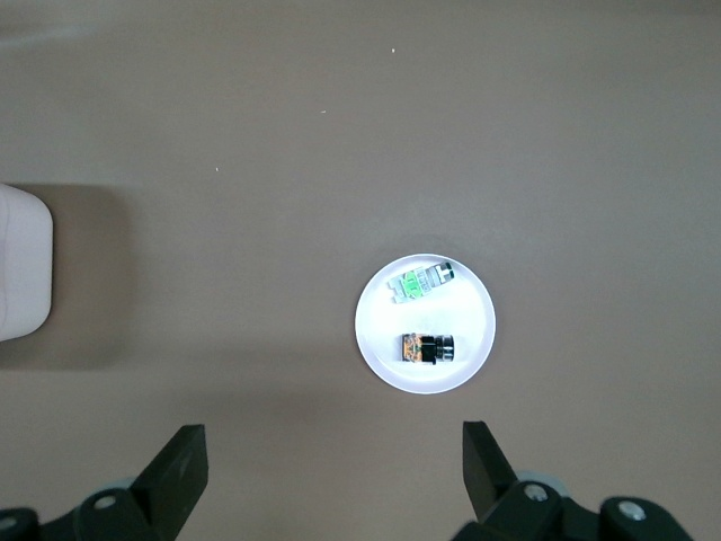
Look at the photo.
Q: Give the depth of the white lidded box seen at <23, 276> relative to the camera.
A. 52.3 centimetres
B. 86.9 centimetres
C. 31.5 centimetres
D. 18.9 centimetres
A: A. 52.3 centimetres
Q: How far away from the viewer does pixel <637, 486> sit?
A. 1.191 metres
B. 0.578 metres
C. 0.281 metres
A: B. 0.578 metres
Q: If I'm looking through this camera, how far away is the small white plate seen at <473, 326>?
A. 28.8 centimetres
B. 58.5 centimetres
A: B. 58.5 centimetres
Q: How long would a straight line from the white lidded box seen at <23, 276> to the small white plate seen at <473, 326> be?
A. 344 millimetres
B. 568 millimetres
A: B. 568 millimetres
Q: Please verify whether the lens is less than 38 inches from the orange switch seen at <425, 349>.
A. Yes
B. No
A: A. Yes
